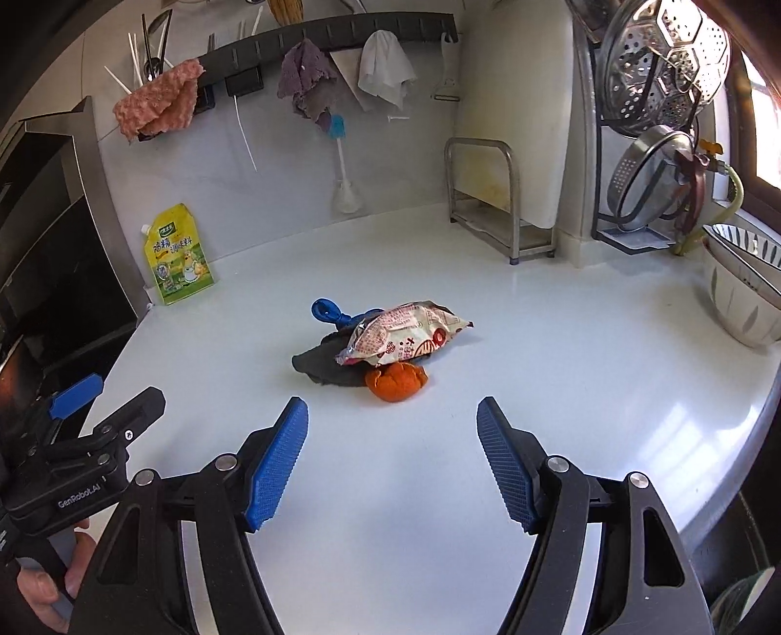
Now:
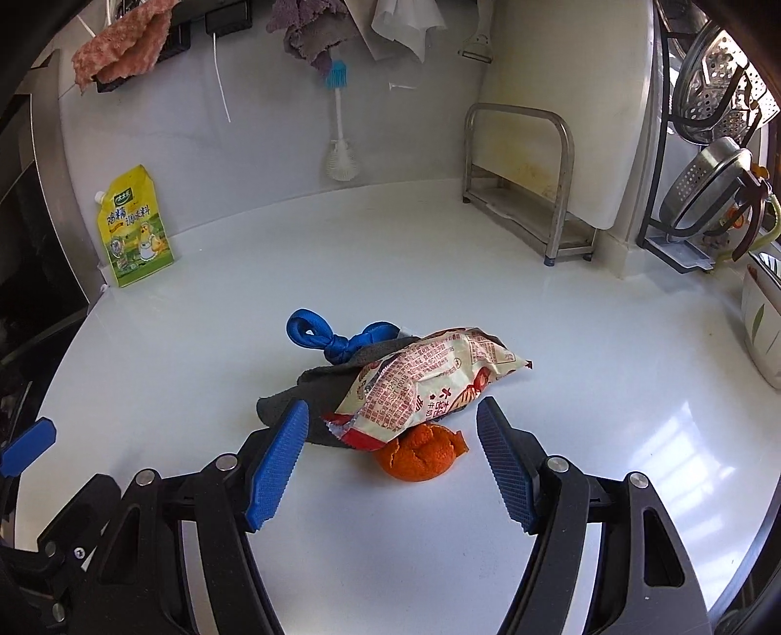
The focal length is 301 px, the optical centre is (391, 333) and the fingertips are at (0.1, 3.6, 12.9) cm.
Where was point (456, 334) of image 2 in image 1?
[417, 306]
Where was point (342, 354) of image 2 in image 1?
[347, 324]
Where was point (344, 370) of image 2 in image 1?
[346, 331]
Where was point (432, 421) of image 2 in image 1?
[403, 361]
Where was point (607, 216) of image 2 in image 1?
[549, 214]
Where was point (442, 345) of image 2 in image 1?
[407, 312]
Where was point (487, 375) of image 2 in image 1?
[444, 334]
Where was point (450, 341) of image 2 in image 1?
[413, 310]
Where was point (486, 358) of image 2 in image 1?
[439, 320]
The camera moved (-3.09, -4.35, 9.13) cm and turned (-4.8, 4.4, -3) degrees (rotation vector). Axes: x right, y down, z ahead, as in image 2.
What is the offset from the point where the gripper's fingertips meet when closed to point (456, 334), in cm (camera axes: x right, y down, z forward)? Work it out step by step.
In image 1: (417, 306)
Lens distortion: small
Corrected for the turn = (417, 306) rotated by (4.8, -4.4, 3) degrees = (396, 281)
Disparity in x = 396 - 456 = -60 px
Pixels from centre = 396 - 391 = 5 px
Depth = (focal length * move right - pixels from centre * move ahead) / disparity = (301 * (-3.09) - 5 * 9.13) / (-60) = (-930.09 - 45.65) / (-60) = -975.74 / (-60) = 16.3 cm
Right of the camera = (x - centre x) * depth / focal length = (456 - 391) * 16.3 / 301 = 3.5 cm
Down from the camera = (y - centre y) * depth / focal length = (334 - 333) * 16.3 / 301 = 0.1 cm
Offset = (right, down, depth) - fingertips = (3.5, 0.1, 16.3) - (0.1, 3.6, 12.9) = (3.4, -3.5, 3.4) cm
Between the fingers? no
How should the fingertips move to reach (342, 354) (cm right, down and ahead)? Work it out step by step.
In image 1: (347, 324)
Lens distortion: small
Corrected for the turn = (347, 324) rotated by (4.8, -4.4, 3) degrees = (324, 295)
Disparity in y = 295 - 354 = -59 px
Pixels from centre = 295 - 333 = -38 px
Depth = (focal length * move down - pixels from centre * move ahead) / disparity = (301 * (-4.35) - (-38) * 9.13) / (-59) = (-1309.35 - (-346.94)) / (-59) = -962.41 / (-59) = 16.3 cm
Right of the camera = (x - centre x) * depth / focal length = (342 - 391) * 16.3 / 301 = -2.7 cm
Down from the camera = (y - centre y) * depth / focal length = (354 - 333) * 16.3 / 301 = 1.1 cm
Offset = (right, down, depth) - fingertips = (-2.7, 1.1, 16.3) - (0.1, 3.6, 12.9) = (-2.8, -2.5, 3.4) cm
Between the fingers? no
